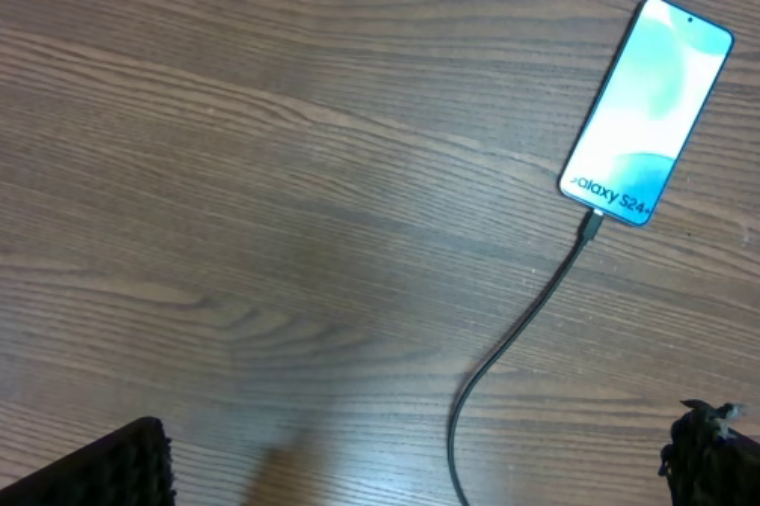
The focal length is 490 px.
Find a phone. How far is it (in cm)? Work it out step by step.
Location: (677, 45)
Edges: (602, 91), (689, 132)
Apparent size = √((689 - 602)² + (132 - 91)²) = 96 px
Real size ≈ 7.3 cm
Distance from the camera = focal length · real size / apparent size = 490 · 7.3 / 96 = 37.3 cm
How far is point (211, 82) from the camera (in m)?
0.360
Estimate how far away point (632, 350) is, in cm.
39.1
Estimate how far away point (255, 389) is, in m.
0.386
